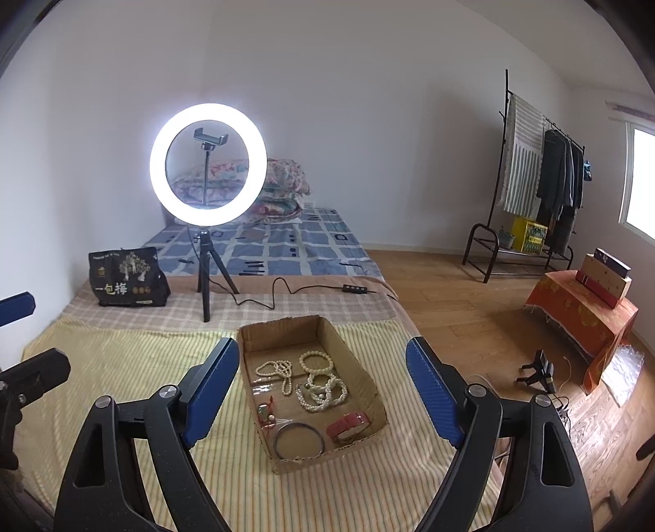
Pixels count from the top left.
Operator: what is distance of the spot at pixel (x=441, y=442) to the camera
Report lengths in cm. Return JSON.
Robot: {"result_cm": 29.5}
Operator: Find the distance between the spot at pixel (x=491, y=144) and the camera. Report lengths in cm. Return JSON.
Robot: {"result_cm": 158.8}
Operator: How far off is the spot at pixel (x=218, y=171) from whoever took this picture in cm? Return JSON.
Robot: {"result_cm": 109.8}
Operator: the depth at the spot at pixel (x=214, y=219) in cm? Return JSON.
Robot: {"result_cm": 48.9}
